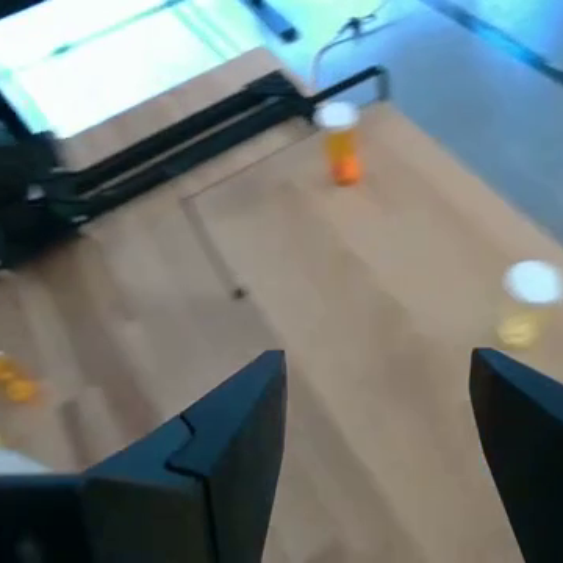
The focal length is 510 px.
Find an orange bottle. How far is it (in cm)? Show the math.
Position in the image: (337, 116)
Edges: (335, 101), (341, 184)
Span in pixels = sqrt((341 - 335)**2 + (184 - 101)**2) = 83 px
Actual span ~ 6.4 cm
Distance from the camera = focal length * actual span / span in pixels = 510 * 6.4 / 83 = 39.3 cm
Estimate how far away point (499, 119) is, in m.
1.88
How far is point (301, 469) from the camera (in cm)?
43.4
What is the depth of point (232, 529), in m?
0.07
